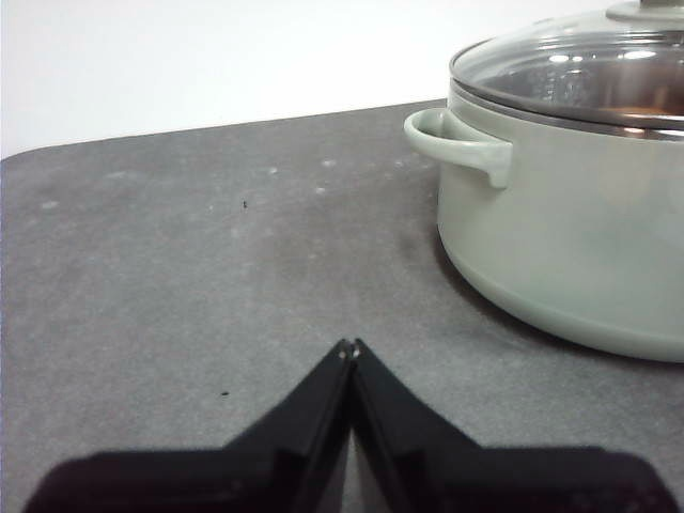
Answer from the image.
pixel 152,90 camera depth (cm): 67
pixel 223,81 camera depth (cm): 69
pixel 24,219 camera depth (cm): 49
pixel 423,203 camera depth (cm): 46
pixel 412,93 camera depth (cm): 76
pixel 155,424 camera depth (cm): 27
